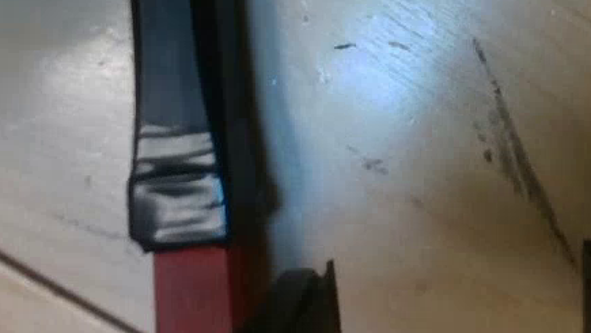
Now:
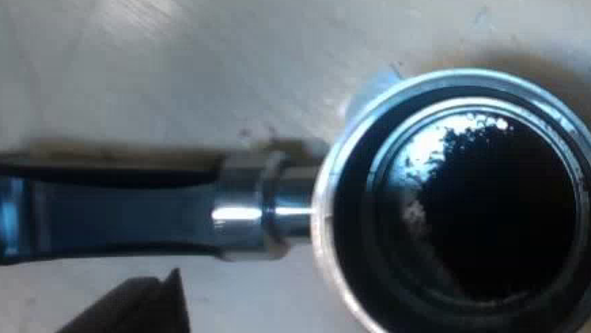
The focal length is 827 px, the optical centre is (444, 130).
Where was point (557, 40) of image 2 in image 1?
out of view
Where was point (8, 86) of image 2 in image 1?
out of view
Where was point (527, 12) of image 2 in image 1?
out of view
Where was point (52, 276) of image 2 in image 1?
out of view
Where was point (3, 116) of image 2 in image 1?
out of view
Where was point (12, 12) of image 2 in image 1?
out of view
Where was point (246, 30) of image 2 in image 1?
out of view
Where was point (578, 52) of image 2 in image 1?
out of view
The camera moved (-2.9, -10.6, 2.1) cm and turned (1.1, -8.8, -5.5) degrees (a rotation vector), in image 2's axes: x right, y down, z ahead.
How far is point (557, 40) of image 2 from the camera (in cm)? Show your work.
Same point in image 1: out of view, so can't triangulate
Estimated depth ≈ 18.8 cm
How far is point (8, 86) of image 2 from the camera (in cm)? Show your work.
Same point in image 1: out of view, so can't triangulate
Estimated depth ≈ 22.3 cm
